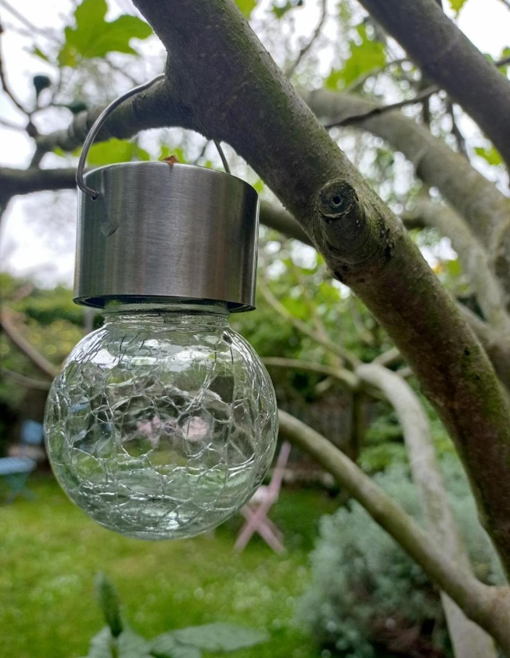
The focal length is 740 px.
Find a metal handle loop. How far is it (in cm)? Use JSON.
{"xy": [98, 127], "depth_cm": 27.1}
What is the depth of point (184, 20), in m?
0.231
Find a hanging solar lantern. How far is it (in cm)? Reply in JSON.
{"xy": [164, 352], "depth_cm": 26.7}
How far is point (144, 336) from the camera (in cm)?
27.4
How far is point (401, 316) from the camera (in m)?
0.269
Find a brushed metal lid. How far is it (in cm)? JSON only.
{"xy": [166, 236], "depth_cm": 26.2}
